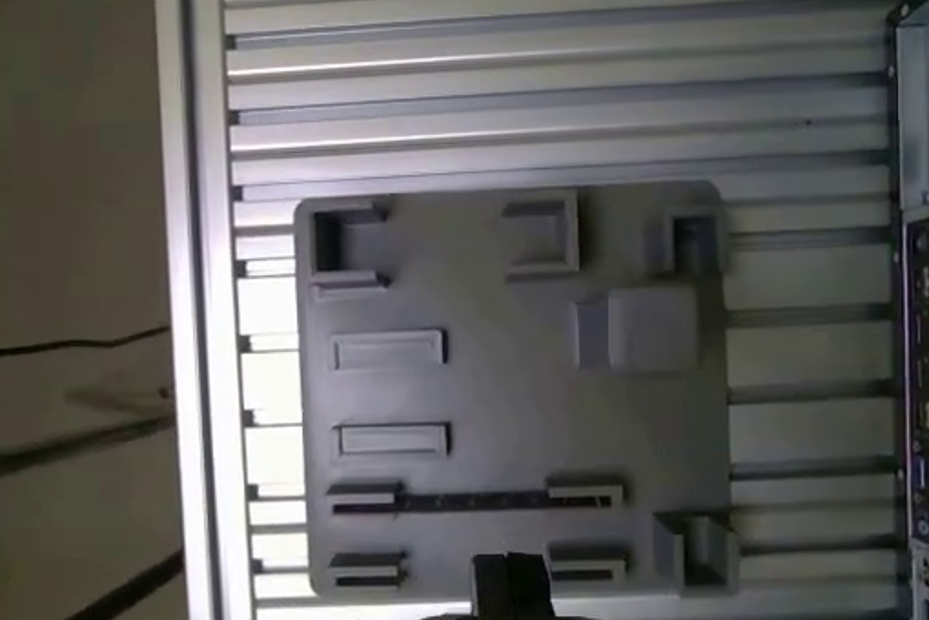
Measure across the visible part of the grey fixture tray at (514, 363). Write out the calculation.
True size ~ 21.5 cm
Opposite edges: (305, 401), (725, 386)
Size in pixels = sqrt((725 - 305)**2 + (401 - 386)**2) = 420 px
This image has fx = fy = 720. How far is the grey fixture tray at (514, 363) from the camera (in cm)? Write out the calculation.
Depth = focal length * true size / size in pixels = 720 * 21.5 / 420 = 36.9 cm
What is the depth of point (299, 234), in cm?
36.3
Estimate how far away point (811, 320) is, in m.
0.368
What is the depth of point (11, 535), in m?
1.202
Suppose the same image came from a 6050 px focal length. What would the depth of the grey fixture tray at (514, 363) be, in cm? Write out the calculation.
Depth = focal length * true size / size in pixels = 6050 * 21.5 / 420 = 309.7 cm
